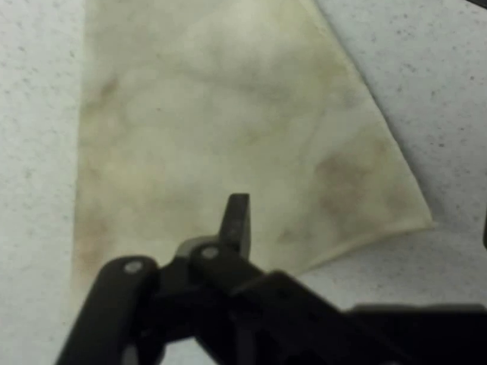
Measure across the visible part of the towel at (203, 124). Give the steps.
Real size ≈ 16.7 cm
Edges: (79, 124), (387, 124)
Size in pixels = 387 - 79 = 308 px
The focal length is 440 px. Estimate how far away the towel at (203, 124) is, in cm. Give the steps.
Distance = focal length · real size / size in pixels = 440 · 16.7 / 308 = 23.9 cm
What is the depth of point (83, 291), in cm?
28.4
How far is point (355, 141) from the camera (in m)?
0.233
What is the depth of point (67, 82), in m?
0.234
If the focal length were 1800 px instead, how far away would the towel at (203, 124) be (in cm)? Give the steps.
Distance = focal length · real size / size in pixels = 1800 · 16.7 / 308 = 97.6 cm
